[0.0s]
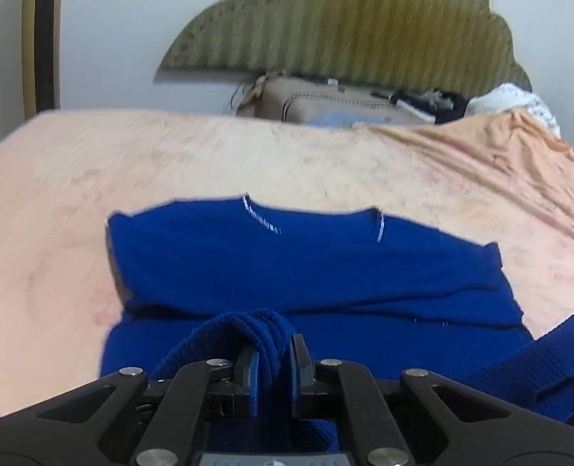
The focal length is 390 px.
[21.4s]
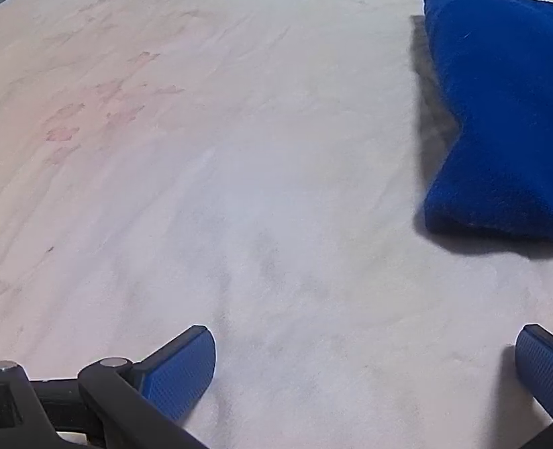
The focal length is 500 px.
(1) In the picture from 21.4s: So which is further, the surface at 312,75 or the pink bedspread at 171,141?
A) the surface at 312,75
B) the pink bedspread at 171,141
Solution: A) the surface at 312,75
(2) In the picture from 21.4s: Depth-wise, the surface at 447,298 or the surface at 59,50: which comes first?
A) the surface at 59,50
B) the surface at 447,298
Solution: B) the surface at 447,298
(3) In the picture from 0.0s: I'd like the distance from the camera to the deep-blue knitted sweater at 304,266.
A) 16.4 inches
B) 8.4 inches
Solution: A) 16.4 inches
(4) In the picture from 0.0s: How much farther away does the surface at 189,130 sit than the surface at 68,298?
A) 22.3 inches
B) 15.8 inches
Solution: B) 15.8 inches
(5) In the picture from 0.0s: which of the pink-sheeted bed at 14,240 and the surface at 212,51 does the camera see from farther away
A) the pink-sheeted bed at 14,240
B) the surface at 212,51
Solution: B) the surface at 212,51
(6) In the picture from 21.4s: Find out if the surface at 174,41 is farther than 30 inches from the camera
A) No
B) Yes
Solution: A) No
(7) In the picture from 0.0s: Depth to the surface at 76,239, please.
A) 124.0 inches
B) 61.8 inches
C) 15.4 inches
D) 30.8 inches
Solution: C) 15.4 inches
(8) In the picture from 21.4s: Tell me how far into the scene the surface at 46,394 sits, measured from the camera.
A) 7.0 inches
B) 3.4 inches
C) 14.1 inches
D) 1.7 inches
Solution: B) 3.4 inches
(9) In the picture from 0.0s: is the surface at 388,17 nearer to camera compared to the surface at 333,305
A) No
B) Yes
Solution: A) No
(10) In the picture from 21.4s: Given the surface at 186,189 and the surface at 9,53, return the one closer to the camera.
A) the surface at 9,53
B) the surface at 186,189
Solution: B) the surface at 186,189
